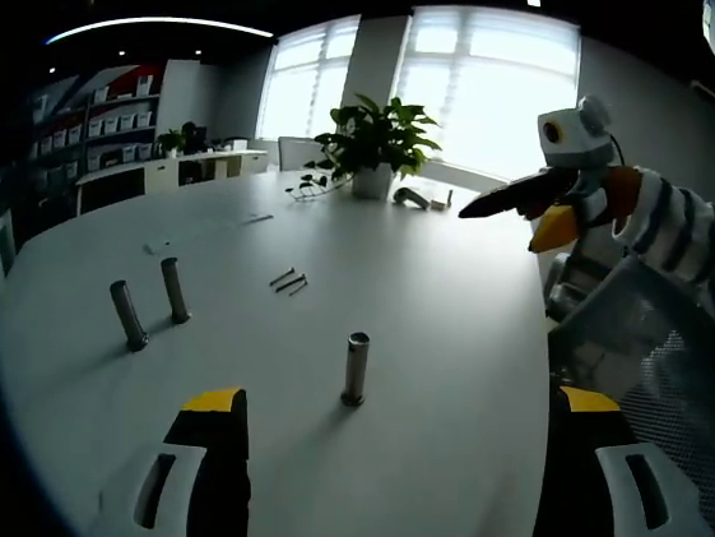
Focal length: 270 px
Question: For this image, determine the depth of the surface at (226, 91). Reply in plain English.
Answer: Measured from the camera, the surface at (226, 91) is 3.877 m away.

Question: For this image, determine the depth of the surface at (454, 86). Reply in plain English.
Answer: Measured from the camera, the surface at (454, 86) is 2.016 m away.

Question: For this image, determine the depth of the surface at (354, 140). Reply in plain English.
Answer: Measured from the camera, the surface at (354, 140) is 0.783 m away.

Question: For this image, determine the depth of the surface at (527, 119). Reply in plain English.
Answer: Measured from the camera, the surface at (527, 119) is 1.756 m away.

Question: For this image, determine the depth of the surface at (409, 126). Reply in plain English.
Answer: Measured from the camera, the surface at (409, 126) is 0.806 m away.

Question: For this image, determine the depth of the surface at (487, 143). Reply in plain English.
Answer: Measured from the camera, the surface at (487, 143) is 2.038 m away.

